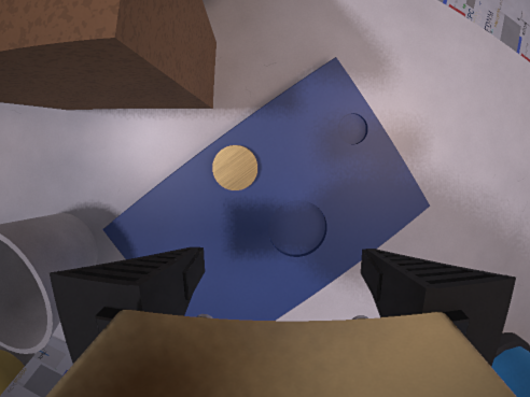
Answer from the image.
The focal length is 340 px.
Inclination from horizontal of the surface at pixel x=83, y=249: 83 deg
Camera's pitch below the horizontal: 79 deg
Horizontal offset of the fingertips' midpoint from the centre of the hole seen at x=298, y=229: 1.8 centimeters
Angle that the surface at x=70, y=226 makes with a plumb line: 7 deg
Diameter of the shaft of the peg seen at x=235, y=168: 2.6 centimeters
